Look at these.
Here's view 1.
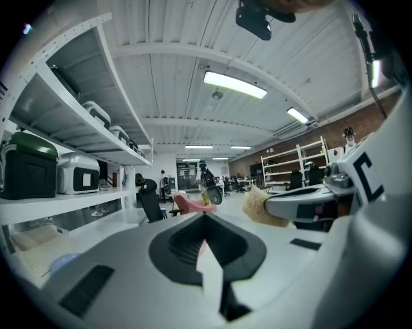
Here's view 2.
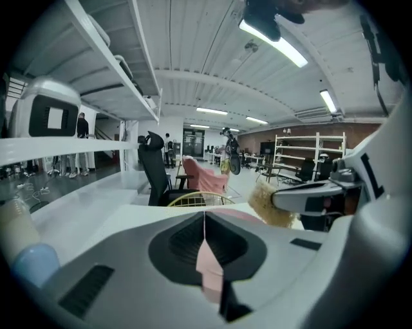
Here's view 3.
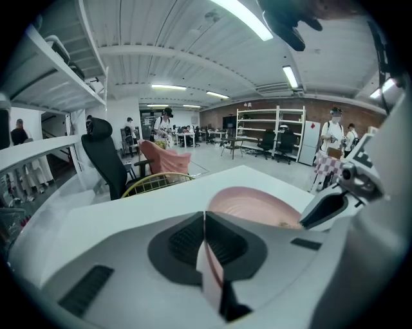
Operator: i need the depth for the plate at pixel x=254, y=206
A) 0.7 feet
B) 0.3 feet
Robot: A
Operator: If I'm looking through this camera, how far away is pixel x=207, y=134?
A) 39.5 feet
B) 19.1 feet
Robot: B
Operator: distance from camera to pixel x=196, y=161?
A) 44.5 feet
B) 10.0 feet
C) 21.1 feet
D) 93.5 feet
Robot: B
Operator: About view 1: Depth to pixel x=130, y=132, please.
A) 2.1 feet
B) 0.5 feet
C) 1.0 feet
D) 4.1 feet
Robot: D
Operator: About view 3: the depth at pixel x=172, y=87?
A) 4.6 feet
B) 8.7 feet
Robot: B
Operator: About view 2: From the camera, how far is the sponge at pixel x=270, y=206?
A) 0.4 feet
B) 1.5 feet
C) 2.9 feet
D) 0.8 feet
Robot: A
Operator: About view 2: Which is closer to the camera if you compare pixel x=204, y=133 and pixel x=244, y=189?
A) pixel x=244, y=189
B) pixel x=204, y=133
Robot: A
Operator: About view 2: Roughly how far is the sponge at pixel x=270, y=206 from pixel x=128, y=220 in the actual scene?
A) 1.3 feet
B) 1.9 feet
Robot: A
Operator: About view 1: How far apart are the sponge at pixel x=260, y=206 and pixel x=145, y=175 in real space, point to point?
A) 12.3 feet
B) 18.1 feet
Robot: B
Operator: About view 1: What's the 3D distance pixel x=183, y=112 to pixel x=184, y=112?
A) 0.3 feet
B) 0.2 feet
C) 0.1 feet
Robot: C
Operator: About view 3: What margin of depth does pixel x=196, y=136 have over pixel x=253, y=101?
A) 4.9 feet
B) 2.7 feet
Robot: A
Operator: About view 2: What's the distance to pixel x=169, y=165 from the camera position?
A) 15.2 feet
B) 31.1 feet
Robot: A
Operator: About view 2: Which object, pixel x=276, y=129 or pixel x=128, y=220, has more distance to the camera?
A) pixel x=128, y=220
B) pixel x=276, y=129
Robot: B
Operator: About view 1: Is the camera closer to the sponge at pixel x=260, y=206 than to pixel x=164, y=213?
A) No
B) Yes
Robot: B
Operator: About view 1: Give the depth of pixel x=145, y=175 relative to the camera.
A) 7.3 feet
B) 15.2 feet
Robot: B
